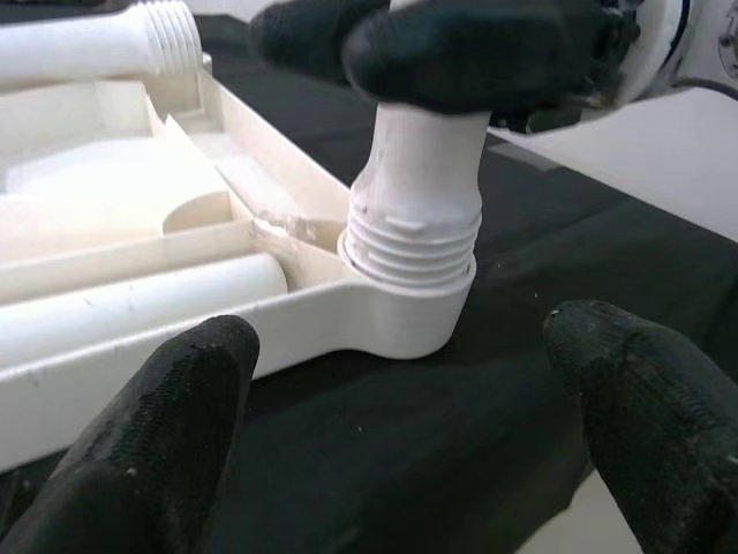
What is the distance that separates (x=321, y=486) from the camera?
14.4 cm

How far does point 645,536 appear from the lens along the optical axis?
0.069 meters

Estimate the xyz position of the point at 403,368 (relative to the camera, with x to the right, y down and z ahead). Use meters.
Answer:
(0.012, 0.036, 0.185)

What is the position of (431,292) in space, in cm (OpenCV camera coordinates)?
(2.2, 0.6, 17.3)

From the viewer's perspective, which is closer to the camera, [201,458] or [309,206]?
[201,458]

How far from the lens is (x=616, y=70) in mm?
140

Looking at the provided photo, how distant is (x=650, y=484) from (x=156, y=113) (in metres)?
0.342

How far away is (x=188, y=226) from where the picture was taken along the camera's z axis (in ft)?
0.647

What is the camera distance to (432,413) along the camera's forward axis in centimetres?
17.2

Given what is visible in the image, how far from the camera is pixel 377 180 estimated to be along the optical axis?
0.535 ft

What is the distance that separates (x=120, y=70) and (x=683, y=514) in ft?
1.233

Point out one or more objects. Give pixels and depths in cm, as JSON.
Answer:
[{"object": "corner socket", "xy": [406, 301], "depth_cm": 17.4}]

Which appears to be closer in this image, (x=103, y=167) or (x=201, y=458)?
(x=201, y=458)

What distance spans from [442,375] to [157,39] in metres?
0.298

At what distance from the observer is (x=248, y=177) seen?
0.956 ft

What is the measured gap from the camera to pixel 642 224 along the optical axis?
340mm

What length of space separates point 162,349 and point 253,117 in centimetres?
27.0
